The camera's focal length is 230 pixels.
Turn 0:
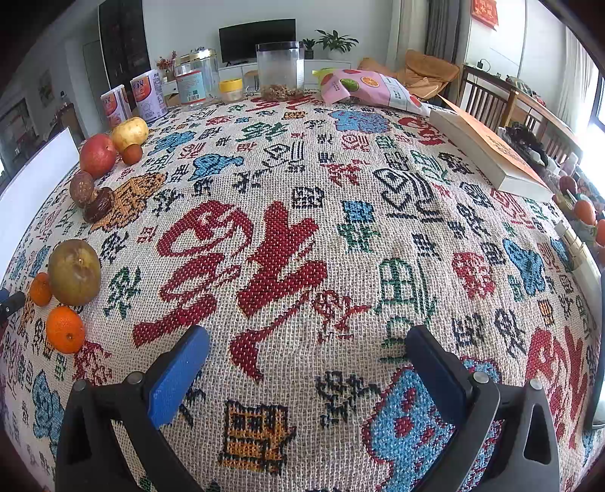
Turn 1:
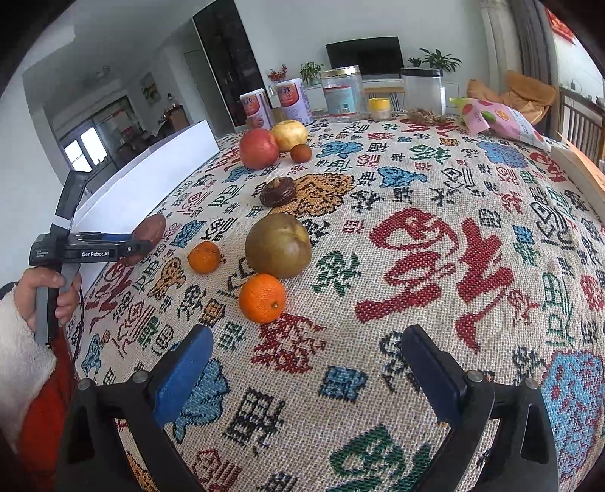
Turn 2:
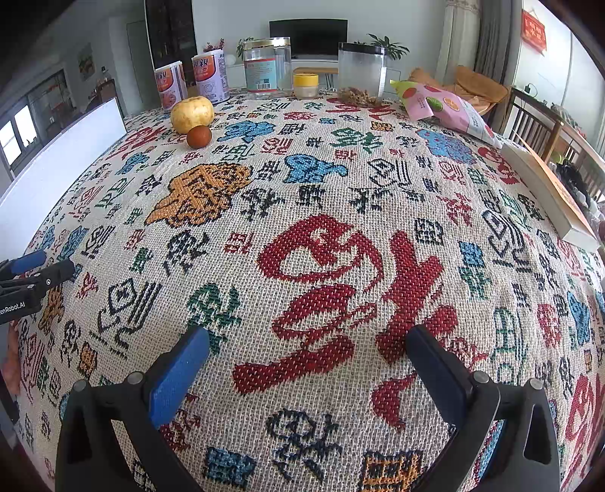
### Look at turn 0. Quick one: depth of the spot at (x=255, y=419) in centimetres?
Around 8.6 cm.

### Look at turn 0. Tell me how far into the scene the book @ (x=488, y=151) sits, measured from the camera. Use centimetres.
Around 19.5 cm.

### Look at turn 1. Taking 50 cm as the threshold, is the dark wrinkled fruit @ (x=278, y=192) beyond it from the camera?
No.

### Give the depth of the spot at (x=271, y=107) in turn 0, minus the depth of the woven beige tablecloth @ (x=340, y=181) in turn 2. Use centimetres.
13.4 cm.

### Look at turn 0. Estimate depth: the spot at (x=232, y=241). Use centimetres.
Around 14.6 cm.

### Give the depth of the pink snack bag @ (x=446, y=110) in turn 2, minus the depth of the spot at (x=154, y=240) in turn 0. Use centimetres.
10.8 cm.

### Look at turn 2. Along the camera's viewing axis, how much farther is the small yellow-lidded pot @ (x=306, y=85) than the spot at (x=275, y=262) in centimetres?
Around 18.5 cm.

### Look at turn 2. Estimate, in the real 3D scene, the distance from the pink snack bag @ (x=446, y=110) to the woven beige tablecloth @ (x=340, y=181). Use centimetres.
Around 26.6 cm.

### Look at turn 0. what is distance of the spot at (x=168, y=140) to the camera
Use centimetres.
Around 26.2 cm.

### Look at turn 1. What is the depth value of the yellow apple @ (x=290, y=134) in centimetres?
Around 34.4 cm.

